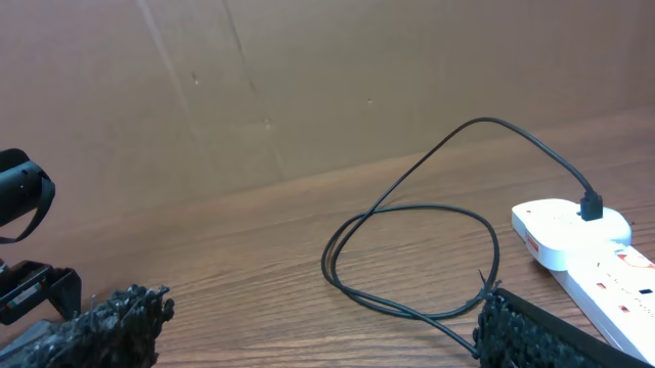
Does the socket seen at (558,241) lie farther from the camera than pixel (22,158)? -> No
How far off is pixel (333,38) from whoever took this picture (inches)? Digits only. -> 21.6
I need the actual distance from the socket seen at (558,241) to pixel (211,318), not the on-screen one. In inches, please. Digits only. -> 13.7
